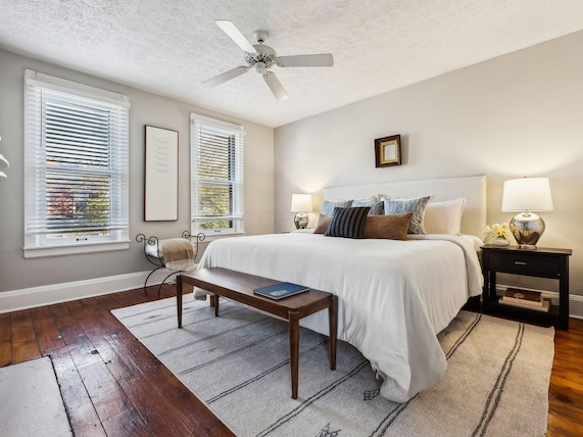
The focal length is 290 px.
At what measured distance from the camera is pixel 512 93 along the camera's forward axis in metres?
2.96

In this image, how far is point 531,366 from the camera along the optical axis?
1788mm

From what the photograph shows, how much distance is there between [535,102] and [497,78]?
45 centimetres

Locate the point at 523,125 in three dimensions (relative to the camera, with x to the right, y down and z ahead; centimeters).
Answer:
(230, -93, 291)

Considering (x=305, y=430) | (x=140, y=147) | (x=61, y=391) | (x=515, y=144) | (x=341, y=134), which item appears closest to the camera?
(x=305, y=430)

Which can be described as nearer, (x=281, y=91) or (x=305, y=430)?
(x=305, y=430)

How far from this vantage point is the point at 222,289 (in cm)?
191

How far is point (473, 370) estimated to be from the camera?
174 centimetres

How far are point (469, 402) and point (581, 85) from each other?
295 centimetres

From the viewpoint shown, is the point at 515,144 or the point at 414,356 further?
the point at 515,144

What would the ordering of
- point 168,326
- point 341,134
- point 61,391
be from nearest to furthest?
point 61,391 → point 168,326 → point 341,134

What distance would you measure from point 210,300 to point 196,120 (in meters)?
2.70

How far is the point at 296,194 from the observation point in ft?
15.8

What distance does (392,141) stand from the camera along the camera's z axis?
12.4ft

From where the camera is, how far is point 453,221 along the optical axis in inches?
115

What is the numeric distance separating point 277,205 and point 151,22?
135 inches

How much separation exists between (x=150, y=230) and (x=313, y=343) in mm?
2716

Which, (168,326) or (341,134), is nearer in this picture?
(168,326)

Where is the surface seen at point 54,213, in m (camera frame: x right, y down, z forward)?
(-2.53, -0.05, 3.03)

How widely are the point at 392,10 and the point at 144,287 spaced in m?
3.85

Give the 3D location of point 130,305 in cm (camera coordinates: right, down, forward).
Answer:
(-167, 90, 294)

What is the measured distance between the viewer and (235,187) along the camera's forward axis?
4.78m

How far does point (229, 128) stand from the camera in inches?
181
